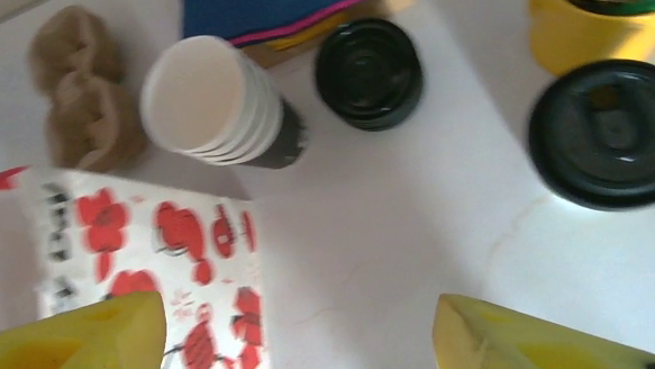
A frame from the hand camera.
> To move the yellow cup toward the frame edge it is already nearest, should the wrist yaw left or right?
left
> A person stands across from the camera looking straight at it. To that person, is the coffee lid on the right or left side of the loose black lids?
left
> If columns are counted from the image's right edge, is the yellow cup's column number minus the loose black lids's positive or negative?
negative
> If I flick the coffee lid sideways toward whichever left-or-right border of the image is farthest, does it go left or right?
left
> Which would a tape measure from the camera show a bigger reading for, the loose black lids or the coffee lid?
the loose black lids
